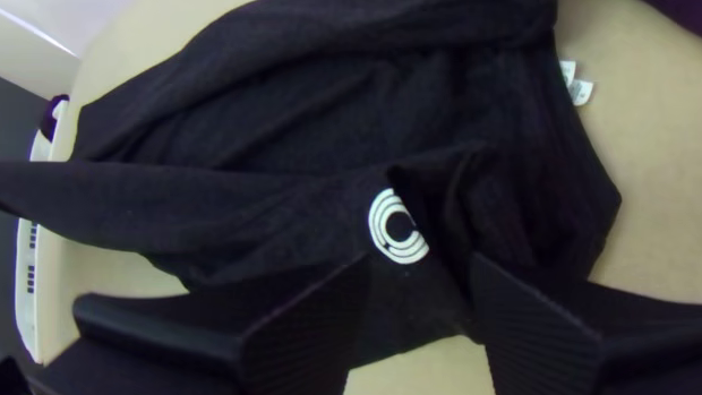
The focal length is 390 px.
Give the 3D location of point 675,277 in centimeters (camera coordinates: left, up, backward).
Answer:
(-14.0, -4.1, -12.5)

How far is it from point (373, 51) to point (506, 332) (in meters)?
0.182

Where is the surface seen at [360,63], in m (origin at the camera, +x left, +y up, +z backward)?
(-0.004, 0.081, -0.229)

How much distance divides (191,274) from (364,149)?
15.1cm

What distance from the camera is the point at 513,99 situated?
0.173m

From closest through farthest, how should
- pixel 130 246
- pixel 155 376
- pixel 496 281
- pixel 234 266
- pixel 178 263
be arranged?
pixel 155 376
pixel 496 281
pixel 234 266
pixel 178 263
pixel 130 246

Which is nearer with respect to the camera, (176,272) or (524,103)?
(524,103)

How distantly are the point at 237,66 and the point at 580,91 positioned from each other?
0.230m

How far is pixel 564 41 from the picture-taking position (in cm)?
17.3

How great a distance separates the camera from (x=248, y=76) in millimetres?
272

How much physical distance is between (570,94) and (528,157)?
0.041 meters

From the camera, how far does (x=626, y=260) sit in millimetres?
140

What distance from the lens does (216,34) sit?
0.956 feet

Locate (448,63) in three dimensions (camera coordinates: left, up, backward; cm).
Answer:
(-5.1, 7.1, -19.4)

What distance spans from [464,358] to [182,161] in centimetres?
27.2

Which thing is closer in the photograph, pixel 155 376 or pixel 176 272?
pixel 155 376

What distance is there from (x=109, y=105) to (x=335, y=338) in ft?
1.758

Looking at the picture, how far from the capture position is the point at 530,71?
166mm

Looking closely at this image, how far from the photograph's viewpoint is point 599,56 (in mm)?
161

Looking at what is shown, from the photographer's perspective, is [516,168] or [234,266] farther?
[234,266]

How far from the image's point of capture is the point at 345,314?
8.8 centimetres

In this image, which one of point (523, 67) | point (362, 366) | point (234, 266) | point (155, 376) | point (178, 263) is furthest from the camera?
point (178, 263)

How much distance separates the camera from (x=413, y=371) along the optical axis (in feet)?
0.601
